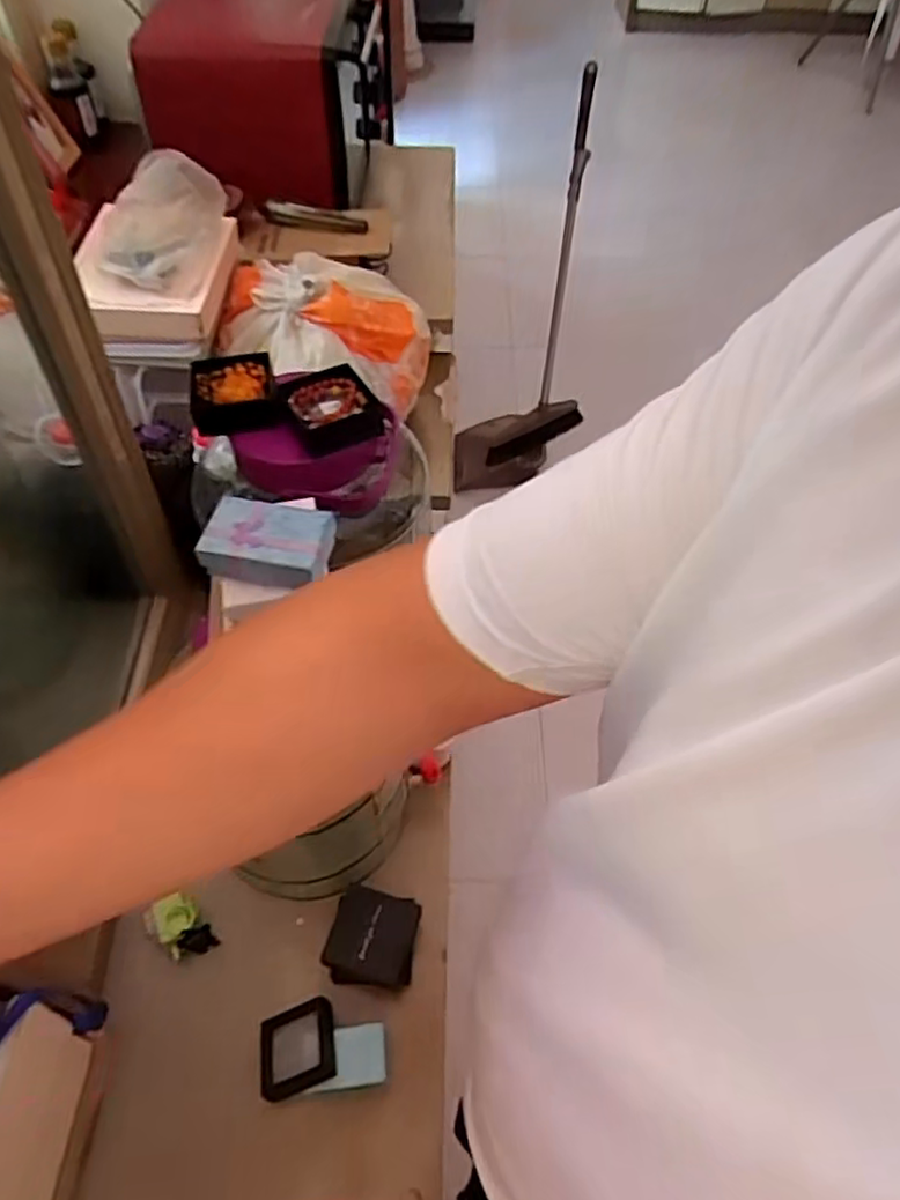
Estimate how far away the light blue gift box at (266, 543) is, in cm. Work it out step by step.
Edge pixels: (201, 534), (331, 552)
Actual span ≈ 8.9 cm
Span in the image = √((331 - 201)² + (552 - 534)²) = 131 px
Focal length ≈ 770 px
Depth = focal length × actual span / span in the image = 770 × 8.9 / 131 = 52.3 cm
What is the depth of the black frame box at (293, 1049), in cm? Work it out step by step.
Edge pixels: (326, 998), (267, 1101)
Actual span ≈ 11.2 cm
Span in the image = √((326 - 267)² + (1101 - 998)²) = 119 px
Depth = focal length × actual span / span in the image = 770 × 11.2 / 119 = 72.5 cm
